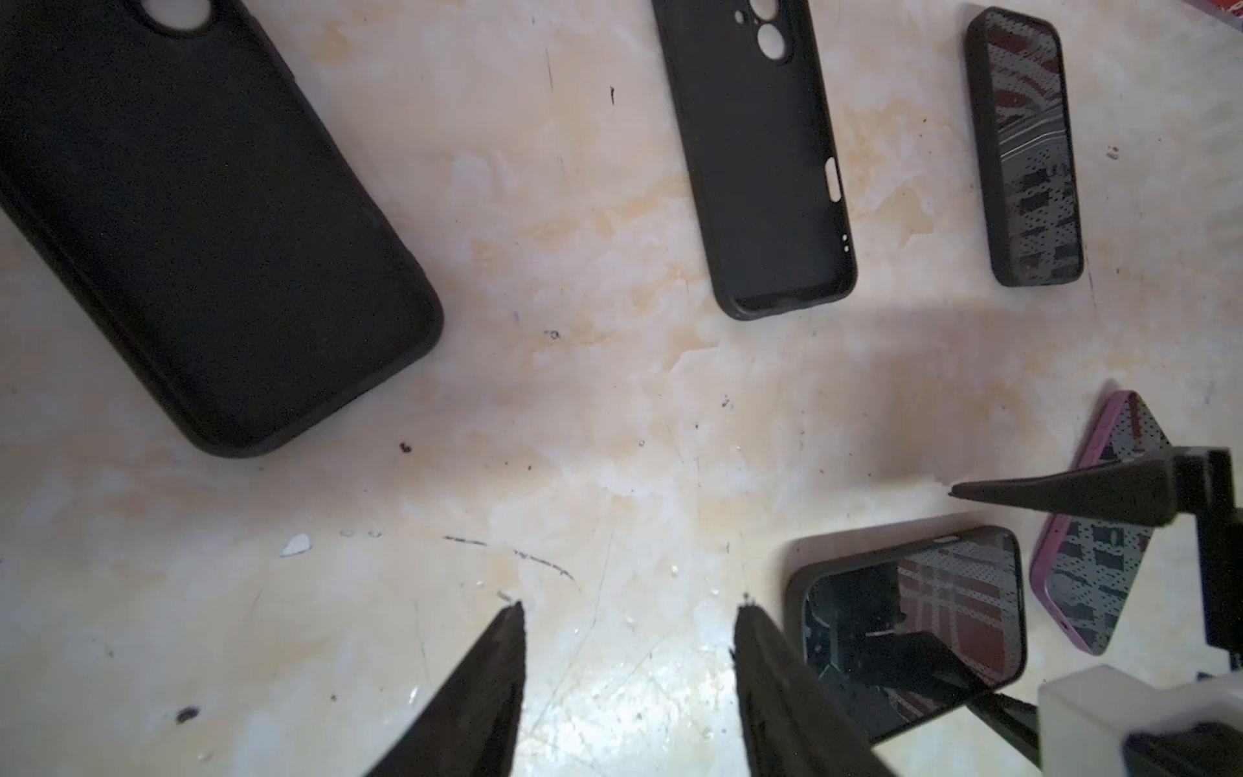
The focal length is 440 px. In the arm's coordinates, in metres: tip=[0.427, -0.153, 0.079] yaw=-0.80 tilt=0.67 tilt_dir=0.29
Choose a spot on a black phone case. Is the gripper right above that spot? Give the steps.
Black phone case: pixel (748, 103)
Spot straight below the gripper: (560, 557)
Offset right in the picture ≈ 0.079 m
Offset up in the picture ≈ 0.179 m
Picture right, in the arm's axes = (cos(yaw), sin(yaw)) = (cos(-0.80), sin(-0.80)) = (0.697, -0.717)
Picture up, in the arm's axes = (-sin(yaw), cos(yaw)) = (0.717, 0.697)
Move = offset right × picture right + offset up × picture up = 0.079 × (0.697, -0.717) + 0.179 × (0.717, 0.697) = (0.183, 0.068) m
New position = tip + move = (0.427, -0.153) + (0.183, 0.068) = (0.610, -0.085) m
Distance to move = √(0.183² + 0.068²) = 0.195 m
Lined up (within 0.02 m)? 0.195 ≥ 0.02, so no
